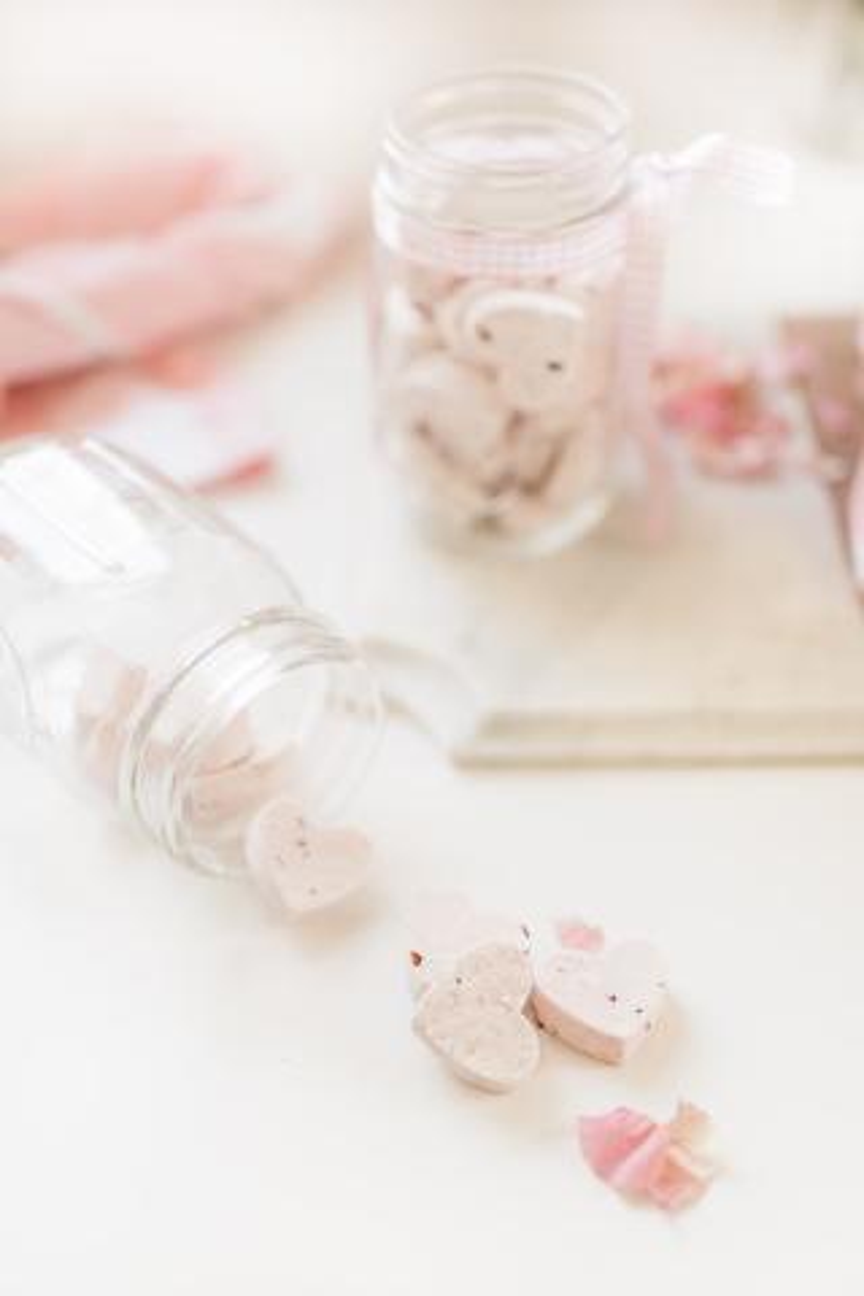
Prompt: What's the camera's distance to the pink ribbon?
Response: Roughly 76.9cm.

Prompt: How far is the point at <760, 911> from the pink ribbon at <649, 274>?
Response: Around 18.0cm.

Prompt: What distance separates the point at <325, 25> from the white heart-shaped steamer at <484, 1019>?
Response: Best guess: 47.4cm.

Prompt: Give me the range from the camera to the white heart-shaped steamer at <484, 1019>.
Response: 66.8cm, roughly.

